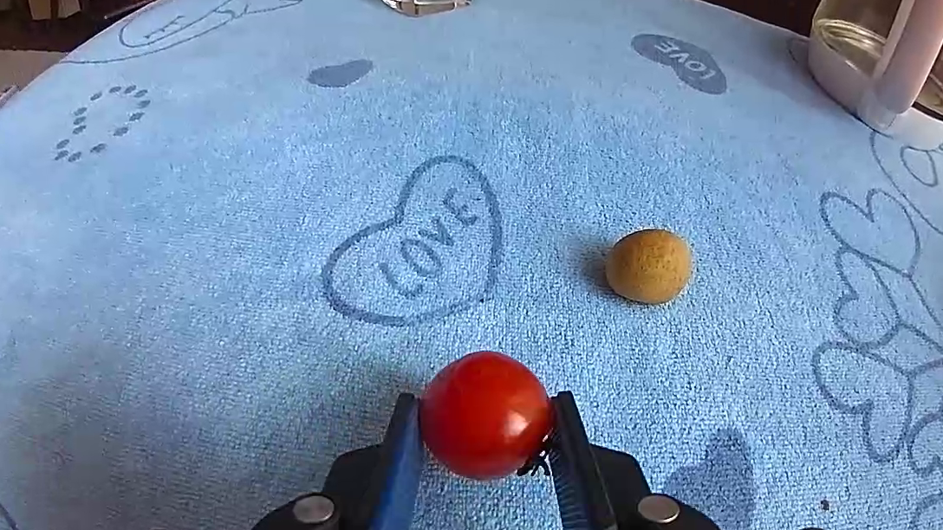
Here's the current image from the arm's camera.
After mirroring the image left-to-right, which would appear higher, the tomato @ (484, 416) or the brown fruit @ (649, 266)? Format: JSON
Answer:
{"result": "the brown fruit"}
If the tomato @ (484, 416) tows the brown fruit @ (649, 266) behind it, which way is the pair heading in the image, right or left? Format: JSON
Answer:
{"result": "left"}
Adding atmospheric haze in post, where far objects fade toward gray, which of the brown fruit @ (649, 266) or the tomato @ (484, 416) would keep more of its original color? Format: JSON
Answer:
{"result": "the tomato"}
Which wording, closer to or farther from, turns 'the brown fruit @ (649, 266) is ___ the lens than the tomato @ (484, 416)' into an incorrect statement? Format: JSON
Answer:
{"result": "closer to"}
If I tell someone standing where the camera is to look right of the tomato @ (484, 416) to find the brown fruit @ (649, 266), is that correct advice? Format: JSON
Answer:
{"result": "yes"}
